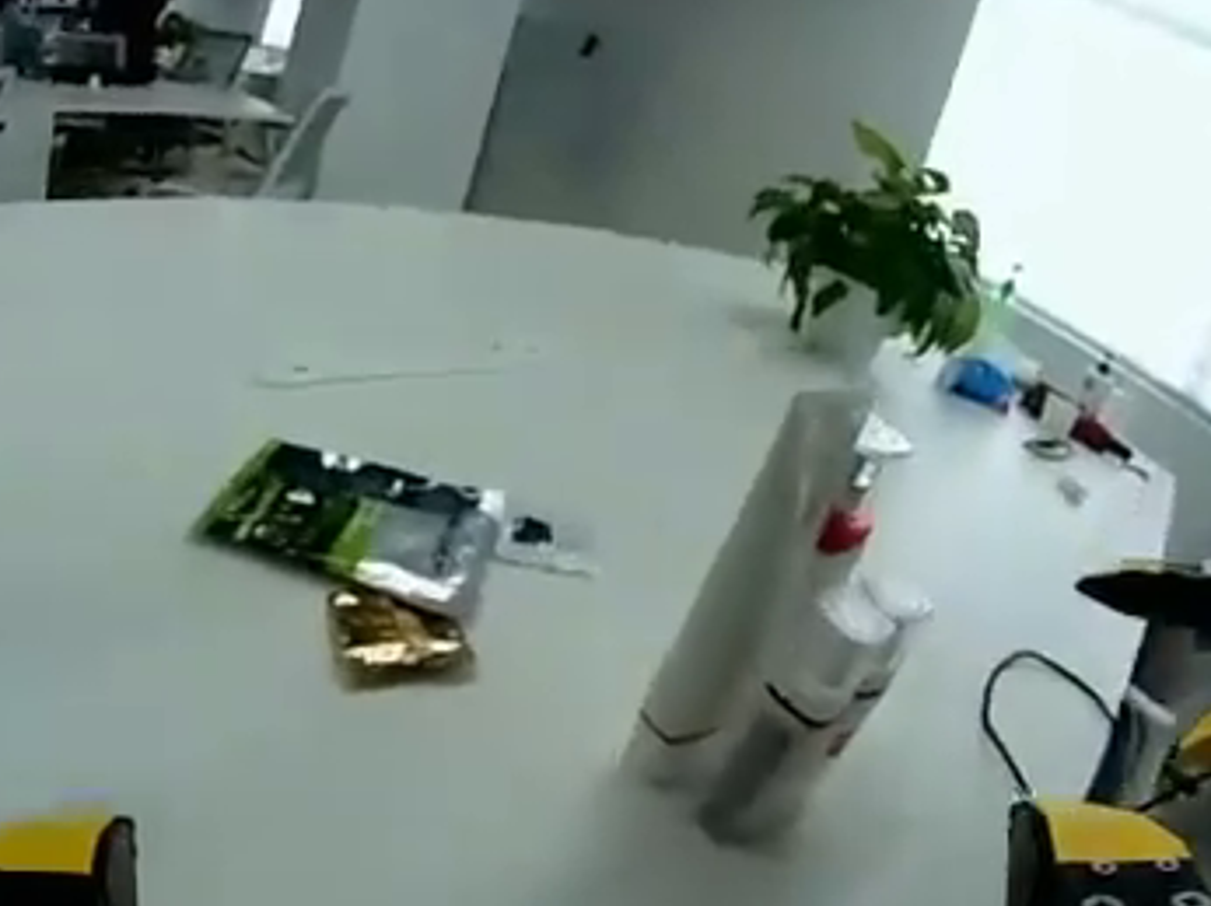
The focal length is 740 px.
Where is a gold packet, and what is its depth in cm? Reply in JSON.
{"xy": [386, 638], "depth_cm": 33.3}
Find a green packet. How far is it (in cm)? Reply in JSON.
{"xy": [400, 533], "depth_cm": 40.3}
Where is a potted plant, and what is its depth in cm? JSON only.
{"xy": [883, 260], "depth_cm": 96.7}
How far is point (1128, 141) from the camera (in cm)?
173.9
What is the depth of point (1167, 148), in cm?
164.0
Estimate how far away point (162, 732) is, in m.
0.253
